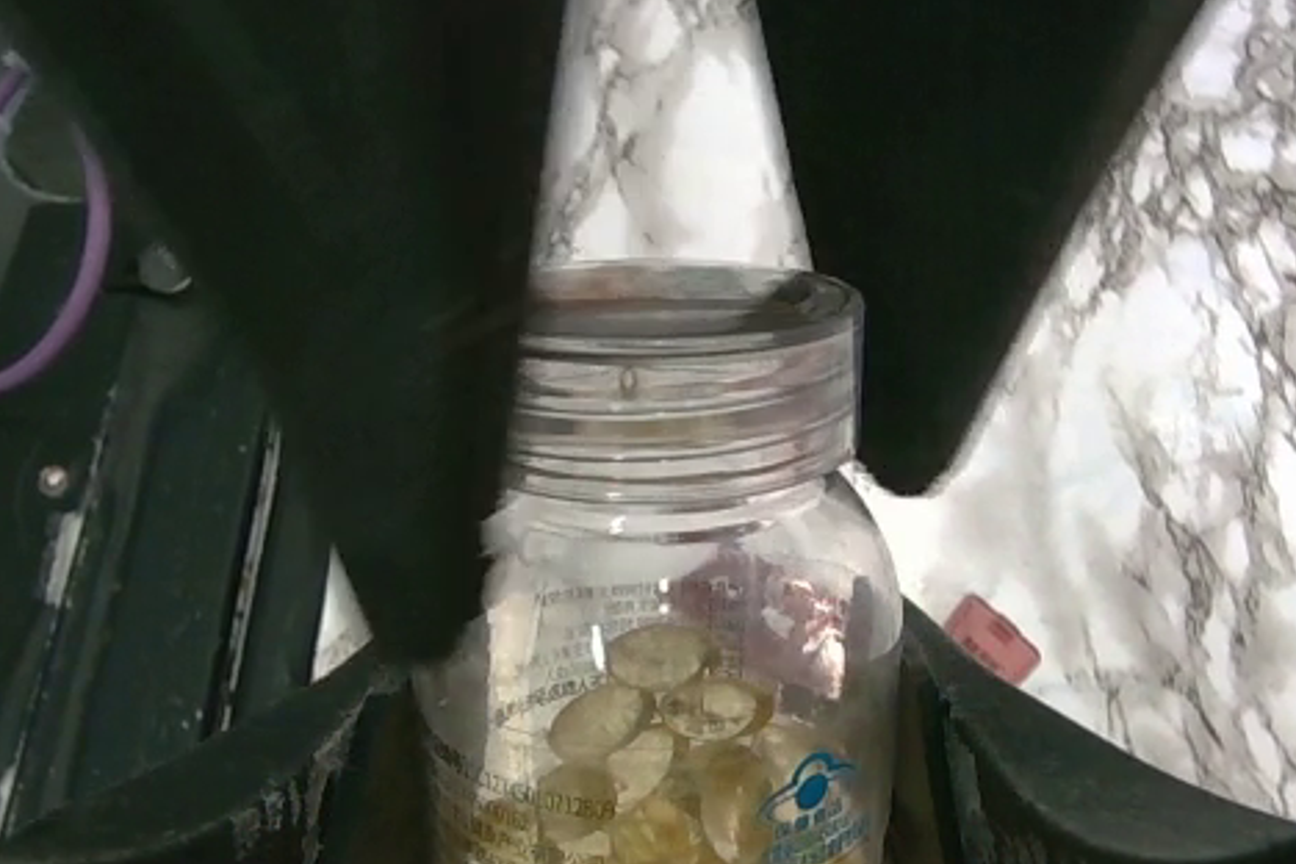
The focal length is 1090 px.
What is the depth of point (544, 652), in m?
0.093
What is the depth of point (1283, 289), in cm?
41.7
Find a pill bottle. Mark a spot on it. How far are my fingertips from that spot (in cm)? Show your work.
Where the fingertips would meet: pixel (669, 615), depth ~ 14.9 cm
Pill bottle: pixel (666, 552), depth ~ 9.2 cm
Forward = object depth - fingertip depth = 9.2 - 14.9 = -5.7 cm
Right of the fingertips ~ 0.2 cm
Down from the fingertips ~ -1.3 cm
Distance = sqrt(forward**2 + right**2 + down**2) = sqrt((-5.7)**2 + 0.2**2 + (-1.3)**2) = 5.8 cm
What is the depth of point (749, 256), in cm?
44.0
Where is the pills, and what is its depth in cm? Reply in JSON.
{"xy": [627, 829], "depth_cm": 9.4}
